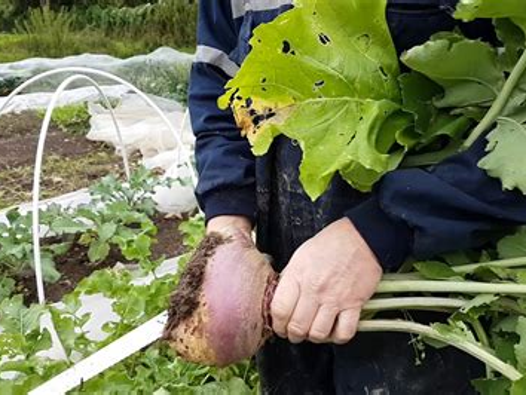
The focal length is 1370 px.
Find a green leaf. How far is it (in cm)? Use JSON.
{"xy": [343, 141], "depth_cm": 133.6}
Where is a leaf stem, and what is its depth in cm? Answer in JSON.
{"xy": [470, 288], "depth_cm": 137.0}
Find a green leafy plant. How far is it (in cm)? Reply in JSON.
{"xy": [5, 254], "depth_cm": 310.8}
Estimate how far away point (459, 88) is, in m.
1.38
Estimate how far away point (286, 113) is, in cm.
136.6
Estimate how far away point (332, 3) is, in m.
1.35
